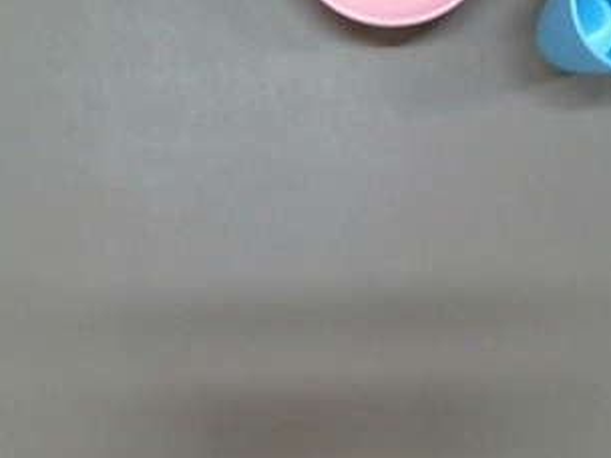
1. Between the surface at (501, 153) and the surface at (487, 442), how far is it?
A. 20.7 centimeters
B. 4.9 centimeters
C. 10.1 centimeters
A.
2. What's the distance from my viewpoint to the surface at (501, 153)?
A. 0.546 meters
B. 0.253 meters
A.
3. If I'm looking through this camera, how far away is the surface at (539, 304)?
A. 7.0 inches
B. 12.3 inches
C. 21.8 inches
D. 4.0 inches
C.
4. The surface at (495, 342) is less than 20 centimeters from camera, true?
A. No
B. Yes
A.
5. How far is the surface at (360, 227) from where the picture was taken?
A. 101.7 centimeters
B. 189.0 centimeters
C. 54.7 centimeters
C.
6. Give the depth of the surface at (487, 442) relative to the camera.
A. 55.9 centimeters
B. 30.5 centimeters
A.
